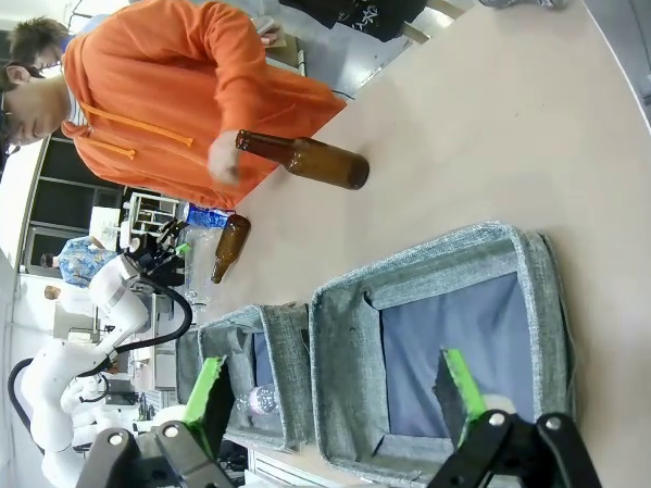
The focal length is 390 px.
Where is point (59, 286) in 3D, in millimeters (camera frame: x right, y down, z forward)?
(-3518, 547, 4315)

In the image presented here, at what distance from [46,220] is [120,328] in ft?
21.210

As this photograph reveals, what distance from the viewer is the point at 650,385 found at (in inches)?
8.58

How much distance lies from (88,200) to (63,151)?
3.484 ft

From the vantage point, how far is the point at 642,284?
0.240 meters

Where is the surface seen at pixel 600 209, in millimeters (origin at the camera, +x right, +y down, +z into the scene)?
(239, -31, 281)

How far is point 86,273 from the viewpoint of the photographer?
404.6 centimetres

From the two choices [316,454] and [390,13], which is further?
[390,13]

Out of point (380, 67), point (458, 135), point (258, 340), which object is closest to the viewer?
point (458, 135)

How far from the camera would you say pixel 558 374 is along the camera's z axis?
250mm

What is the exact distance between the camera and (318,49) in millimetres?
2623

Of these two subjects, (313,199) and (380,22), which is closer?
(313,199)

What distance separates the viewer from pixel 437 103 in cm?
45.7

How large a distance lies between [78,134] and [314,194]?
24.22 inches

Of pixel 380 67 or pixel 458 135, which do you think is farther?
pixel 380 67

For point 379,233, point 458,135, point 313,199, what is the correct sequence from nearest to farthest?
1. point 458,135
2. point 379,233
3. point 313,199

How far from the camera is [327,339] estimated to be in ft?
1.569

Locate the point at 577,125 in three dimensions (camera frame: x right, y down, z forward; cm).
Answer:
(23.6, -11.2, 30.2)

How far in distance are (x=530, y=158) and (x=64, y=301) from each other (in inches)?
212.25

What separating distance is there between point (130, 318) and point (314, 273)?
592mm

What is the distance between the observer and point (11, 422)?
3.999 meters

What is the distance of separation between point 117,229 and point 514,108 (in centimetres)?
546.1

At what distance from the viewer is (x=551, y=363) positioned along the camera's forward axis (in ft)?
0.808
